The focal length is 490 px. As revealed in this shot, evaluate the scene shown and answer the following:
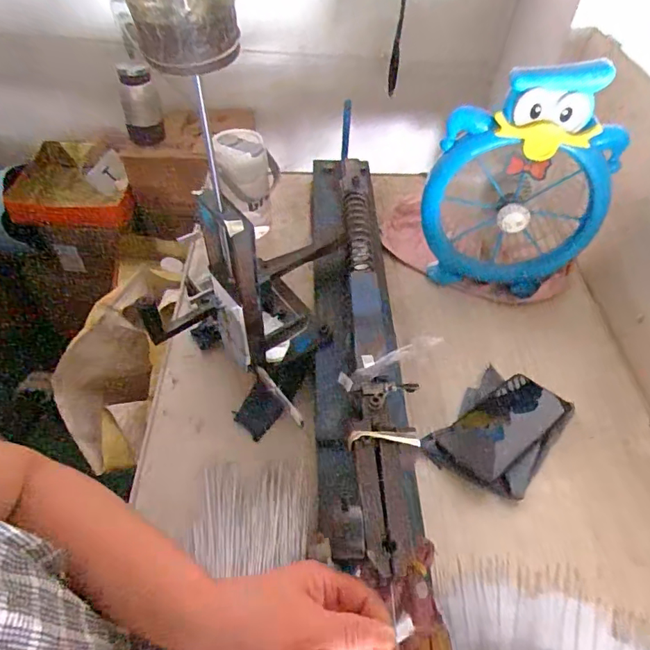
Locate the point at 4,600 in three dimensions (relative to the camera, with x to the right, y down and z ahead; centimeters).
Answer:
(-16.1, 13.9, 24.6)

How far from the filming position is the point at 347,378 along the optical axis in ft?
1.43

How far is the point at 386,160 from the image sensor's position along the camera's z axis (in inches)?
54.65

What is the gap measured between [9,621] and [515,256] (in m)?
0.69

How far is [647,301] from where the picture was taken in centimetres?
61.4

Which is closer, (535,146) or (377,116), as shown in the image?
(535,146)

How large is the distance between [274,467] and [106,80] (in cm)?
100.4

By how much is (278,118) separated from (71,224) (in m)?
0.56

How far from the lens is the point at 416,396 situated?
62.1 centimetres

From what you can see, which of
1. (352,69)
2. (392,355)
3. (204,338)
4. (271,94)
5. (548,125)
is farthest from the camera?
(271,94)

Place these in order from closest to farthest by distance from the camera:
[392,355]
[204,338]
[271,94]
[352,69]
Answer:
[392,355], [204,338], [352,69], [271,94]

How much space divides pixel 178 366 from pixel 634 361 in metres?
0.58

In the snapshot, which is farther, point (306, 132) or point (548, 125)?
point (306, 132)

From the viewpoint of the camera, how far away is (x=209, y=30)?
26.7 cm

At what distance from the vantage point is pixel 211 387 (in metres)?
0.61

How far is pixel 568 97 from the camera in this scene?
52.8 cm

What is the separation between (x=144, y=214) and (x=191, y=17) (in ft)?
3.13

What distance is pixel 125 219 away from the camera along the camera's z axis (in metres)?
1.14

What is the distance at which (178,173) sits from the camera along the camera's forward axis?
1168 mm

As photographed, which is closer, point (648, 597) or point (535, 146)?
point (648, 597)

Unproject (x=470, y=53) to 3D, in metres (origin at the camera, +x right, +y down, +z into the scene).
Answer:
(0.315, -0.588, 1.057)

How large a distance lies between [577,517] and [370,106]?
1.01 metres

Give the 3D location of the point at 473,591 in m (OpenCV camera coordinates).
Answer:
(0.126, 0.225, 0.412)
